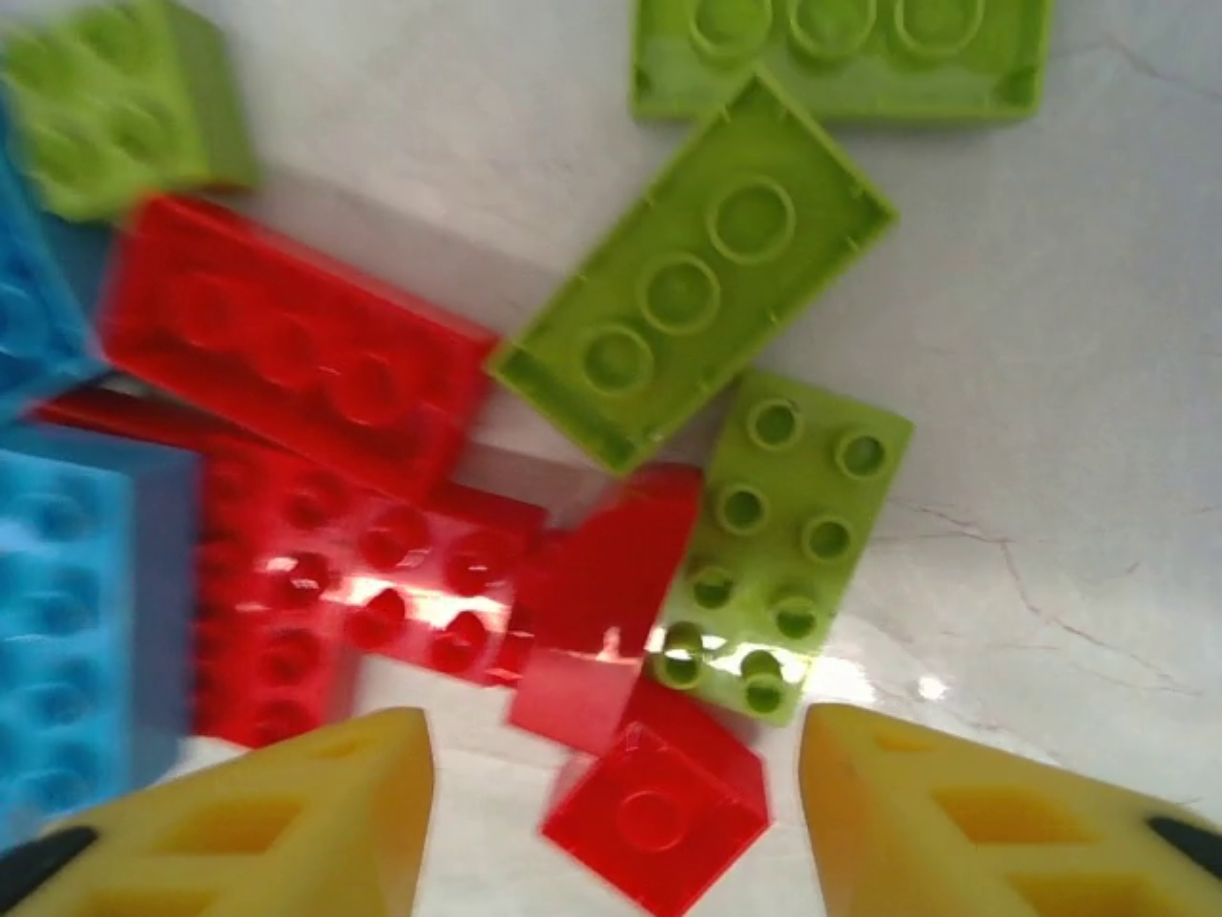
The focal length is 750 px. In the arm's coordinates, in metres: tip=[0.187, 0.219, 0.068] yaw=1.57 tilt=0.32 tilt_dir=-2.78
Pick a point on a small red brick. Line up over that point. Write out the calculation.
Small red brick: pixel (659, 822)
Going straight down, the gripper lands at: (634, 646)
Offset right in the picture ≈ 0.003 m
Offset up in the picture ≈ -0.038 m
Picture right, in the arm's axes = (cos(yaw), sin(yaw)) = (cos(1.57), sin(1.57)) = (0.001, 1.000)
Picture up, in the arm's axes = (-sin(yaw), cos(yaw)) = (-1.000, 0.001)
Move = offset right · picture right + offset up · picture up = 0.003 · (0.001, 1.000) + (-0.038) · (-1.000, 0.001) = (0.038, 0.003) m
New position = tip + move = (0.187, 0.219) + (0.038, 0.003) = (0.225, 0.222) m
Length of the move = √(0.038² + 0.003²) = 0.038 m
Lined up before moving (within 0.02 m)? 0.038 ≥ 0.02, so no
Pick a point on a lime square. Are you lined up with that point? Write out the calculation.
Lime square: pixel (119, 111)
Going straight down, the gripper lands at: (634, 646)
Offset right in the picture ≈ -0.090 m
Offset up in the picture ≈ 0.090 m
Picture right, in the arm's axes = (cos(yaw), sin(yaw)) = (cos(1.57), sin(1.57)) = (0.001, 1.000)
Picture up, in the arm's axes = (-sin(yaw), cos(yaw)) = (-1.000, 0.001)
Move = offset right · picture right + offset up · picture up = -0.090 · (0.001, 1.000) + 0.090 · (-1.000, 0.001) = (-0.090, -0.090) m
New position = tip + move = (0.187, 0.219) + (-0.090, -0.090) = (0.097, 0.129) m
Length of the move = √((-0.090)² + (-0.090)²) = 0.127 m
Lined up (within 0.02 m)? 0.127 ≥ 0.02, so no
